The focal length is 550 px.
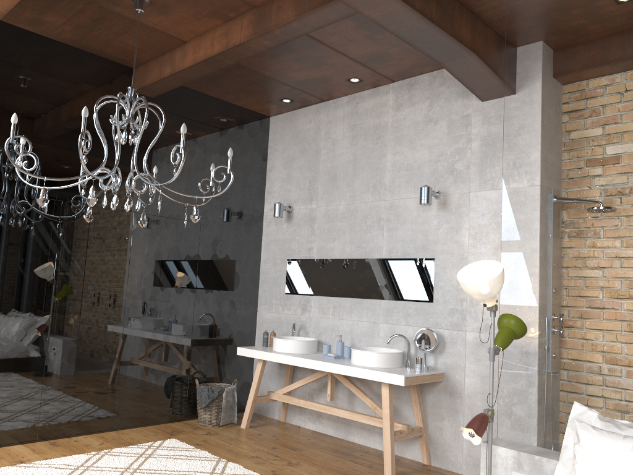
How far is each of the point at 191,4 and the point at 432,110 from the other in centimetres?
219

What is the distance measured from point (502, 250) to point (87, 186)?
3523 mm

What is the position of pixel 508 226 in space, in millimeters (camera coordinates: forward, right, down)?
(3574, 1251, -71)

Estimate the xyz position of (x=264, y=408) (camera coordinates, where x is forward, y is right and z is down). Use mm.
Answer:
(5921, -557, 1846)

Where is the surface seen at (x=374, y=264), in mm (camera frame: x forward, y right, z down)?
(5090, 542, 250)

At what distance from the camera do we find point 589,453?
258 centimetres

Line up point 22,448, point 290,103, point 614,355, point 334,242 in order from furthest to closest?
point 290,103 > point 334,242 > point 22,448 > point 614,355

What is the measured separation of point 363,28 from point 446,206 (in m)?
1.59

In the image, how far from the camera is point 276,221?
6.14 m

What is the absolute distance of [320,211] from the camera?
567 centimetres

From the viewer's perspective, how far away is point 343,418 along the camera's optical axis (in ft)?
16.9

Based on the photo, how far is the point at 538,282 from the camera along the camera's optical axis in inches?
134

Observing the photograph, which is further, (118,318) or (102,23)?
(118,318)

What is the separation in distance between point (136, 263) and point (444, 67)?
323 centimetres

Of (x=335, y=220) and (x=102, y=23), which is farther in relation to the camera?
(x=335, y=220)

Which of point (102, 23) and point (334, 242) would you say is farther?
point (334, 242)

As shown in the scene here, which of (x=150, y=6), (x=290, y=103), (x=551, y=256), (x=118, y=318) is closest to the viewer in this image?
(x=551, y=256)

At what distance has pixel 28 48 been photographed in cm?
453

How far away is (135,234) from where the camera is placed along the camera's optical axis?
516 centimetres

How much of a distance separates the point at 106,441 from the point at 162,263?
5.46ft

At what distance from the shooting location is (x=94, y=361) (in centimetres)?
485

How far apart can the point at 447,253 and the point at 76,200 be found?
322 centimetres

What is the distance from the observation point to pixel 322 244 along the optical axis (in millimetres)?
5593
